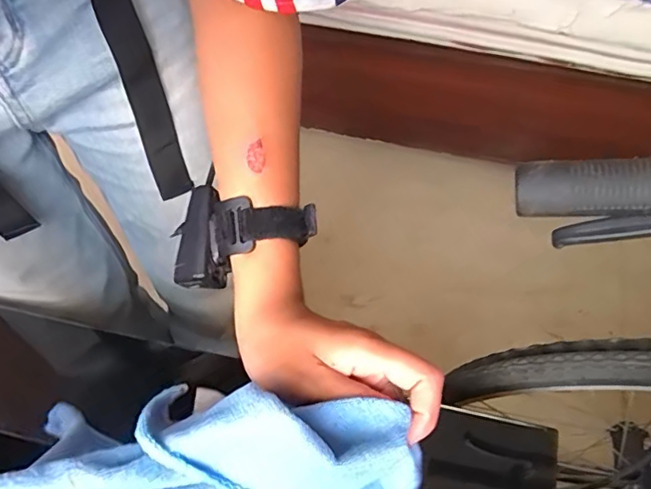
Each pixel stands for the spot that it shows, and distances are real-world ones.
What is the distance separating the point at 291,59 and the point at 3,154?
28.6 cm

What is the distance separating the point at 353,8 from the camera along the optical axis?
1017mm

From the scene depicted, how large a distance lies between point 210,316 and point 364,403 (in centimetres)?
44.9

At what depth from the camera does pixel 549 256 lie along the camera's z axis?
1.192 meters

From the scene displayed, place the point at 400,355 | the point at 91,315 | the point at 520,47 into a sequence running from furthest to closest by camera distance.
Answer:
1. the point at 520,47
2. the point at 91,315
3. the point at 400,355

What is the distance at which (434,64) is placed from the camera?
121.2 cm

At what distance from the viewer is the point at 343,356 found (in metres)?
0.300

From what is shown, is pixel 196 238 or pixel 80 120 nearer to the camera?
pixel 196 238

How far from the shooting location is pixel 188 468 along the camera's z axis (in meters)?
0.263

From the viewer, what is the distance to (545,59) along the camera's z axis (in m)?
0.977

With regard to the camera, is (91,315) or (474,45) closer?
(91,315)

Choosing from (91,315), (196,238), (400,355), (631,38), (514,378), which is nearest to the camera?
(400,355)

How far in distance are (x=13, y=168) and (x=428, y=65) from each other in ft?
3.091

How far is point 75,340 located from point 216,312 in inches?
7.02

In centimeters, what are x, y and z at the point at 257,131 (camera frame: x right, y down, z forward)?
(-4.2, -7.2, 35.2)

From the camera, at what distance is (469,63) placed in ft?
3.779

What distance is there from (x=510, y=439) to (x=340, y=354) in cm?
46.8

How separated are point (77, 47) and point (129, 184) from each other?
14.7 centimetres

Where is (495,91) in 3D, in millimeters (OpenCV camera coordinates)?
(361, -321, 1127)

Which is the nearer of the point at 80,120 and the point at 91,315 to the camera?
the point at 80,120

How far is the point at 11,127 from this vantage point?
1.495 ft

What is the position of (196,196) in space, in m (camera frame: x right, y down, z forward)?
(-0.091, -0.034, 0.400)

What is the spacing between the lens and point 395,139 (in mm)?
1319
